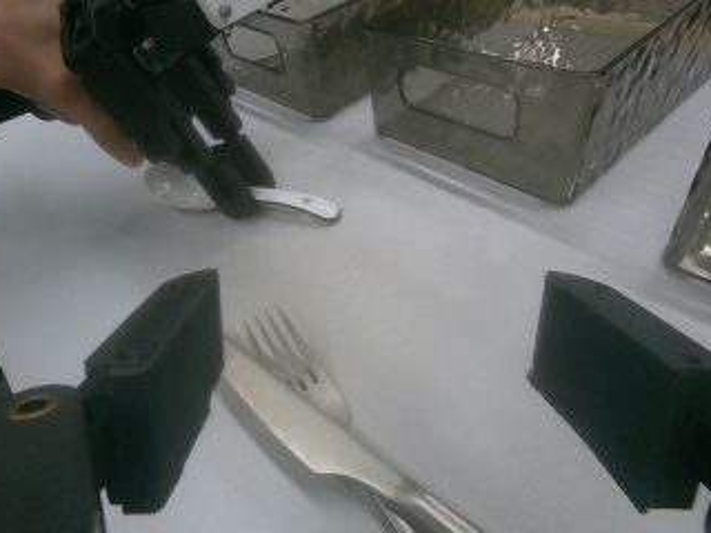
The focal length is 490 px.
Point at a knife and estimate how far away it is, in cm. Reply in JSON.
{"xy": [316, 438], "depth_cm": 18.2}
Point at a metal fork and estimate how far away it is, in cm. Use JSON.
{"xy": [287, 356], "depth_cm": 22.5}
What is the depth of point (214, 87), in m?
0.29
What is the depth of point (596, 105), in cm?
22.8
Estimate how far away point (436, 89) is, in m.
0.28
